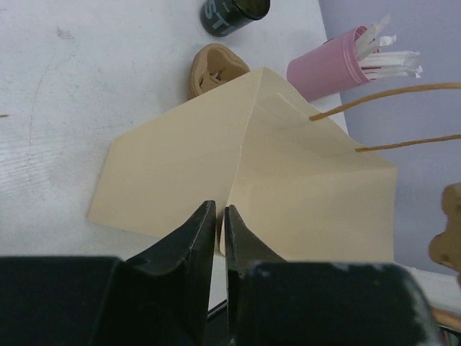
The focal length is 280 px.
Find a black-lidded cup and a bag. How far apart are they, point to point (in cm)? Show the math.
Black-lidded cup: pixel (223, 17), depth ≈ 45.1 cm
Bag: pixel (301, 202), depth ≈ 41.1 cm
Gap in the image plane ≈ 31.3 cm
Depth gap = 45.1 - 41.1 = 4.0 cm
Total distance = √(gap in the image plane² + depth gap²) = √(31.3² + 4.0²) = 31.6 cm
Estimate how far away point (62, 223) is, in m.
0.346
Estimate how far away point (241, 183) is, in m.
0.476
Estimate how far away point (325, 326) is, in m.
0.029
